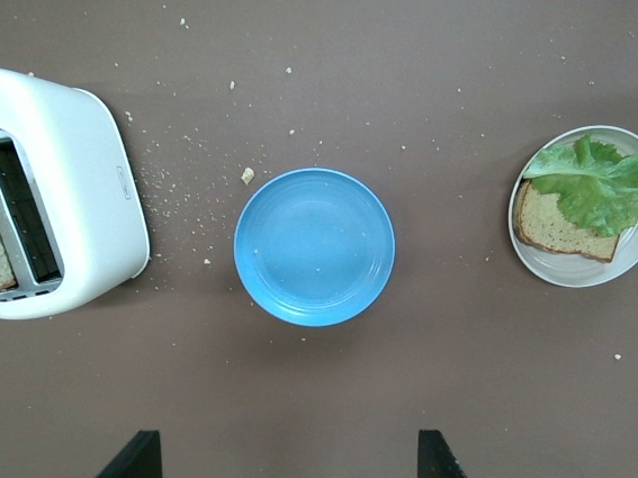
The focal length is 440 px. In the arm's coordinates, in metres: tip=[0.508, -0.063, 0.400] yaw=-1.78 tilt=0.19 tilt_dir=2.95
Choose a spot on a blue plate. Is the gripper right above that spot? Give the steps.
Blue plate: pixel (313, 233)
Where the gripper would land: (309, 238)
Offset right in the picture ≈ 0.005 m
Offset up in the picture ≈ 0.006 m
Picture right, in the arm's axes = (cos(yaw), sin(yaw)) = (cos(-1.78), sin(-1.78)) = (-0.208, -0.978)
Picture up, in the arm's axes = (-sin(yaw), cos(yaw)) = (0.978, -0.208)
Move = offset right × picture right + offset up × picture up = 0.005 × (-0.208, -0.978) + 0.006 × (0.978, -0.208) = (0.005, -0.006) m
Target = tip + move = (0.508, -0.063) + (0.005, -0.006) = (0.513, -0.069) m
Distance to move = √(0.005² + (-0.006)²) = 0.008 m
Lined up (within 0.02 m)? 0.008 < 0.02, so yes
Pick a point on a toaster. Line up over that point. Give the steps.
Toaster: pixel (41, 143)
Where the gripper would land: (309, 238)
Offset right in the picture ≈ -0.226 m
Offset up in the picture ≈ 0.117 m
Picture right, in the arm's axes = (cos(yaw), sin(yaw)) = (cos(-1.78), sin(-1.78)) = (-0.208, -0.978)
Picture up, in the arm's axes = (-sin(yaw), cos(yaw)) = (0.978, -0.208)
Move = offset right × picture right + offset up × picture up = -0.226 × (-0.208, -0.978) + 0.117 × (0.978, -0.208) = (0.161, 0.197) m
Target = tip + move = (0.508, -0.063) + (0.161, 0.197) = (0.669, 0.134) m
Distance to move = √(0.161² + 0.197²) = 0.254 m
Already lined up (within 0.02 m)? 0.254 ≥ 0.02, so no
